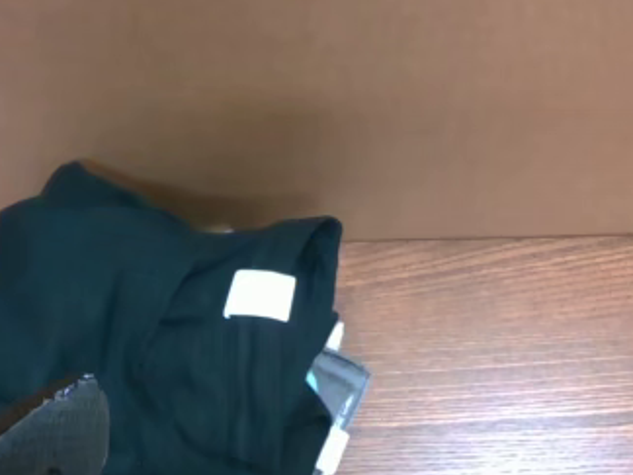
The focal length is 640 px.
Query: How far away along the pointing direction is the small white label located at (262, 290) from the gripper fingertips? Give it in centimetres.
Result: 21.9
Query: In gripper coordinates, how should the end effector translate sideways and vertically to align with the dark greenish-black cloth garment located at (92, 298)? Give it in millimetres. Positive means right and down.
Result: [-178, 141]
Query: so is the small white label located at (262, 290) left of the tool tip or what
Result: yes
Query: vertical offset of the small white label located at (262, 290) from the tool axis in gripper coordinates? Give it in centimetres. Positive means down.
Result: 13.5
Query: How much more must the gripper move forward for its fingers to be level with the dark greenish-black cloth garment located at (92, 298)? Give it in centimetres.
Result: 21.9
